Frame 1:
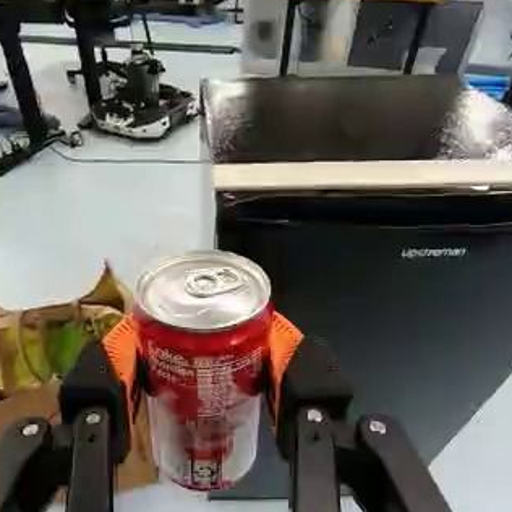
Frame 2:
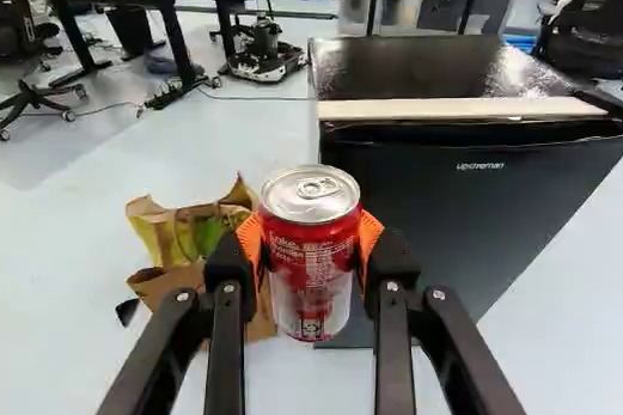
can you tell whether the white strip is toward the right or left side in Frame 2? right
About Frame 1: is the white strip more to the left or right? right
